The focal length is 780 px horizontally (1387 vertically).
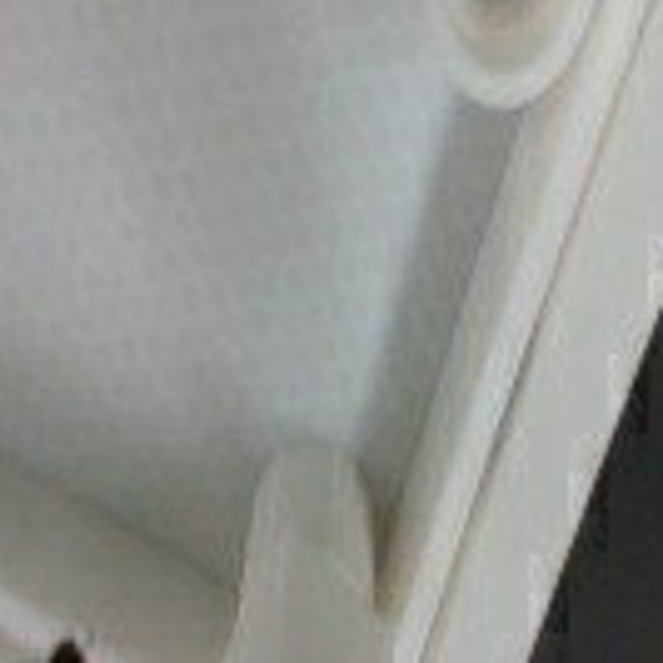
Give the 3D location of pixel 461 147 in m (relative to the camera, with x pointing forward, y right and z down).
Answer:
(0.179, 0.030, -0.024)

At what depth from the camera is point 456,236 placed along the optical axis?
0.609ft

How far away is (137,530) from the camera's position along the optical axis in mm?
214

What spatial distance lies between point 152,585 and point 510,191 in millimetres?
108

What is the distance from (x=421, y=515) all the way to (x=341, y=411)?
0.026 m

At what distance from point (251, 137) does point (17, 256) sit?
6.0cm

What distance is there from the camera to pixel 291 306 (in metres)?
0.194

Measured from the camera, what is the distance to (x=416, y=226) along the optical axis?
18.6 centimetres

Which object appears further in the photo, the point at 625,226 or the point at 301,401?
the point at 301,401

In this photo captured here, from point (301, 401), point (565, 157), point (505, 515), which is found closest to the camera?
point (565, 157)

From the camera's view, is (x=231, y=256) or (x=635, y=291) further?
(x=231, y=256)

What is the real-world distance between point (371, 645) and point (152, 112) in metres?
0.084

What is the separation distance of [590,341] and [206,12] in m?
0.092

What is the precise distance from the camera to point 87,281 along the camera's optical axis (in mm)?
194

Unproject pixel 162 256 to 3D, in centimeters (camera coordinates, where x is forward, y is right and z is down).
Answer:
(19.2, -4.1, -1.0)

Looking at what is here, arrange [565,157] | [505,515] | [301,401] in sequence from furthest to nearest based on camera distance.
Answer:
1. [301,401]
2. [505,515]
3. [565,157]

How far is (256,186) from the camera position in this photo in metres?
0.185

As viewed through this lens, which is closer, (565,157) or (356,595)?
(565,157)

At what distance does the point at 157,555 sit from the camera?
21.4 cm

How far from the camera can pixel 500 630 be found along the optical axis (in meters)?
0.185

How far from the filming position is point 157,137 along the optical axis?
18.3 cm

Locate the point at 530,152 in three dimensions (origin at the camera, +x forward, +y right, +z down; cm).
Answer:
(16.5, 4.3, -2.2)
